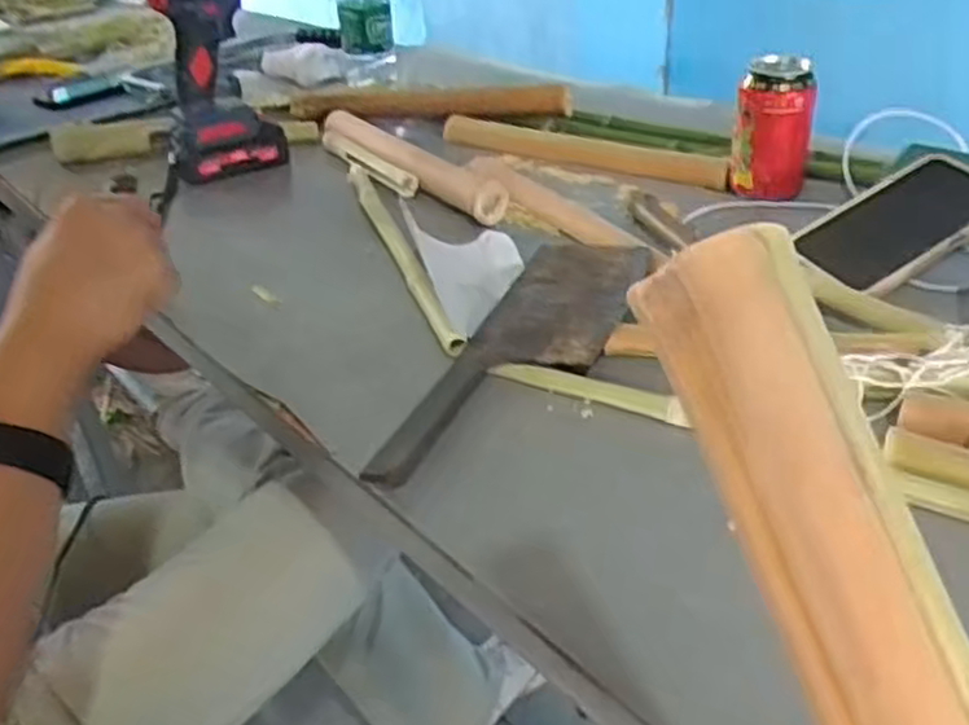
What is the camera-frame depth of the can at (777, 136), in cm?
78.5
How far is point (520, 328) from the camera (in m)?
0.600
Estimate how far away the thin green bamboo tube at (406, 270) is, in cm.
74.5
